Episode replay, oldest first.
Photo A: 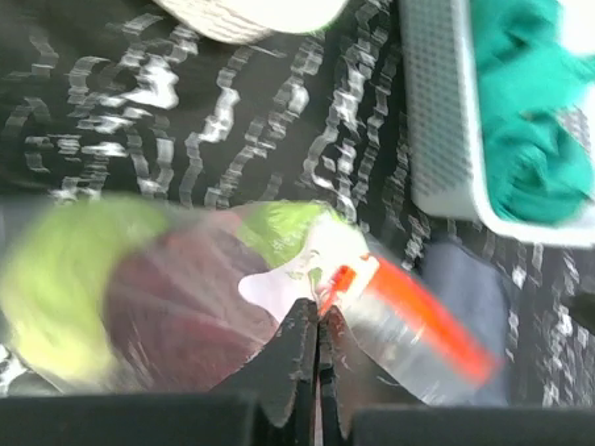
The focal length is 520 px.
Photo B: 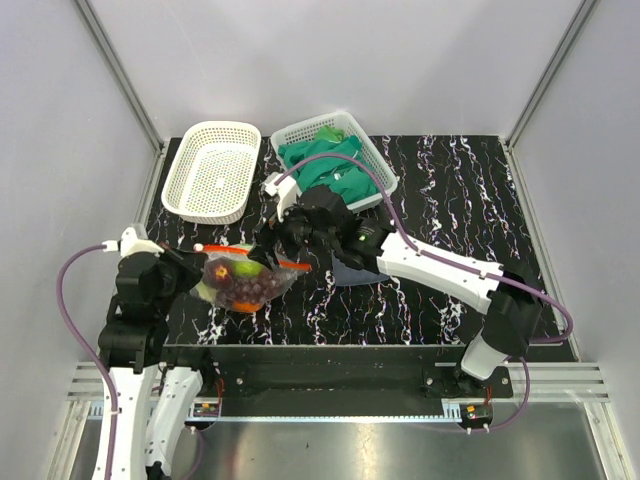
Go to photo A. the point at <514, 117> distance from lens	44.3 cm
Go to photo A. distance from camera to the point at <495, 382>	53.6 cm
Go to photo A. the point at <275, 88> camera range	45.1 cm
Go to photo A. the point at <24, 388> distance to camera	30.7 cm
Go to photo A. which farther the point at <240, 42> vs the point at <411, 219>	the point at <411, 219>
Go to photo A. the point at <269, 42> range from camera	45.5 cm
